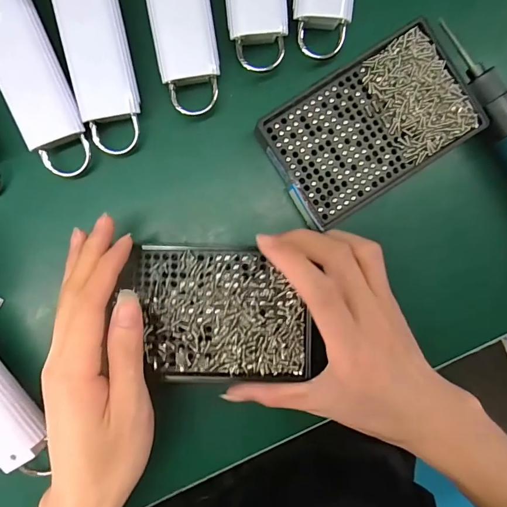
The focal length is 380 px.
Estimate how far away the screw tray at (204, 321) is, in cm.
25.5
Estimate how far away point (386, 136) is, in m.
0.26
